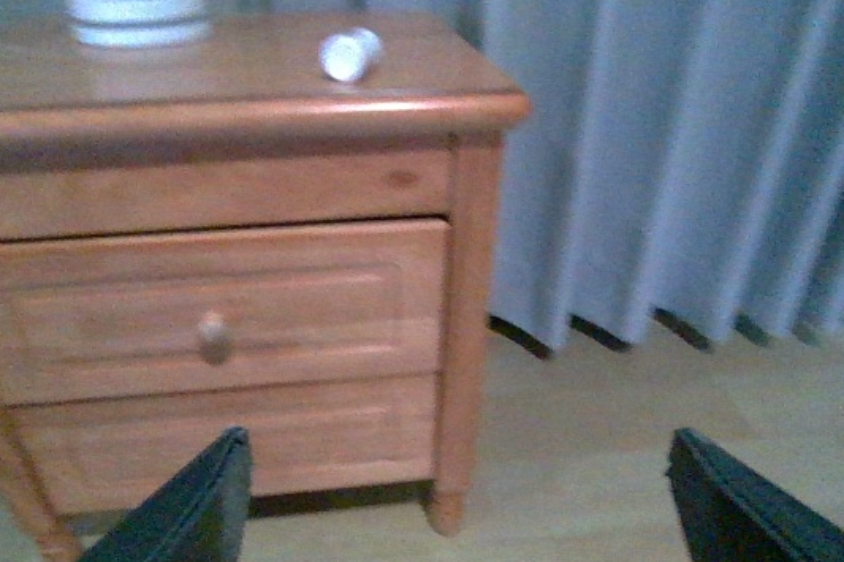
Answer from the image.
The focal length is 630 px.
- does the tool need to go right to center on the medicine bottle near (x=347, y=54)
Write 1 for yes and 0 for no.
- 0
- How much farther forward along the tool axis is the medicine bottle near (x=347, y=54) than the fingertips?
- 15.6 inches
